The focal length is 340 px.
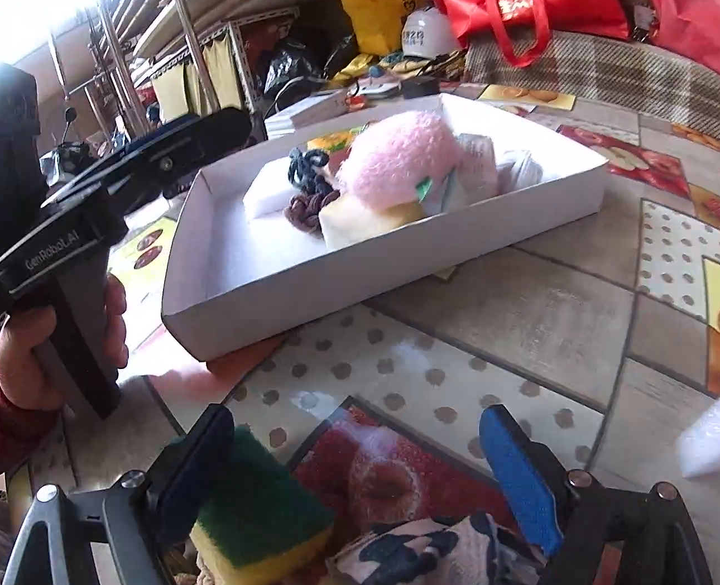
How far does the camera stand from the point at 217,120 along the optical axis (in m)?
0.110

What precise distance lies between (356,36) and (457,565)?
1131 millimetres

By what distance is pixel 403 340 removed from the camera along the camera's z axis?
16.7 cm

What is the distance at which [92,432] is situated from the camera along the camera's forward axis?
16.0cm

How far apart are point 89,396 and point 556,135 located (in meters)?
0.370

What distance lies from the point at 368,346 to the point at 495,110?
262 mm

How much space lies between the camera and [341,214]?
0.215 m

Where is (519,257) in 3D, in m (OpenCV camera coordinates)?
(0.096, -0.022, 0.192)

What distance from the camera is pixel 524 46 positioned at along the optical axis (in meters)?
0.490

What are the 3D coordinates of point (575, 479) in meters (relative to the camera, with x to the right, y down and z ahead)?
(0.054, 0.045, 0.063)

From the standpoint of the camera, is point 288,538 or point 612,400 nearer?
point 288,538

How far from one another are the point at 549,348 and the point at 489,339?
3.0 cm

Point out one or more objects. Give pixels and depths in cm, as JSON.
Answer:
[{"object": "navy-and-white patterned cloth", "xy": [427, 566], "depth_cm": 6.0}, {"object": "green-and-yellow scouring sponge", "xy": [255, 522], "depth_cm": 8.7}]

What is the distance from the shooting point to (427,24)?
68.6 cm

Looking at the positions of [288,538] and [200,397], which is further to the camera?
[200,397]

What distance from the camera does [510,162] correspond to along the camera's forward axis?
0.191 meters

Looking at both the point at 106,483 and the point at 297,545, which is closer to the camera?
the point at 297,545

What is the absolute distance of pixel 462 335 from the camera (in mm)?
161
